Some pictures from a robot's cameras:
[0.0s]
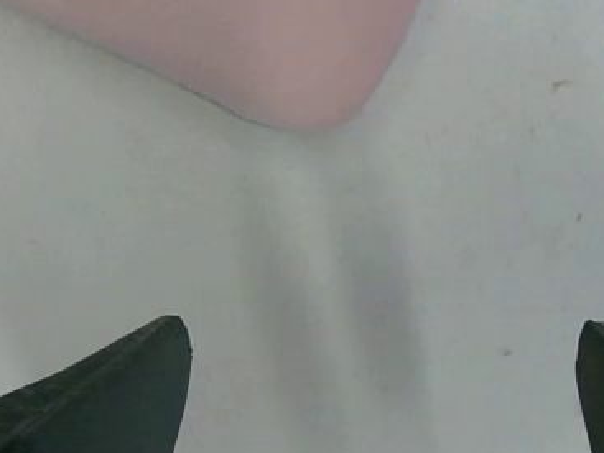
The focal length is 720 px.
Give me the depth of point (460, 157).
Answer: Somewhere near 25.8 cm.
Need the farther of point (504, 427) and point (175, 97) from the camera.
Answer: The more distant is point (504, 427).
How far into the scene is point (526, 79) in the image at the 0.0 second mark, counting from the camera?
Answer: 25.0 cm, roughly.
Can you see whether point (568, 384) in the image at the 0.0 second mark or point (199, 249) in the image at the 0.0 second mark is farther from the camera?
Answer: Farther: point (568, 384) in the image at the 0.0 second mark
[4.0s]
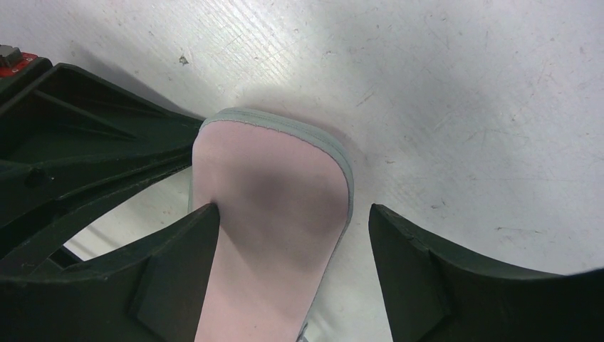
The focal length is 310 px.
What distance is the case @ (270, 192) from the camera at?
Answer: Roughly 13.8 cm.
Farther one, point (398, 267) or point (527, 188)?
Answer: I'd go with point (527, 188).
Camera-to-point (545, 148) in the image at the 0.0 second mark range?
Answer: I'd estimate 26.0 cm.
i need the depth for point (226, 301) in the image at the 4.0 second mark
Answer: 16.5 cm or so.
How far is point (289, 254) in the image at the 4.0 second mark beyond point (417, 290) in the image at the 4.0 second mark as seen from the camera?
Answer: It's 5.7 cm deeper.
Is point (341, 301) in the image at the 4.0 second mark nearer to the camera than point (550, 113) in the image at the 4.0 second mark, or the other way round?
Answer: Point (550, 113) in the image at the 4.0 second mark sits closer.
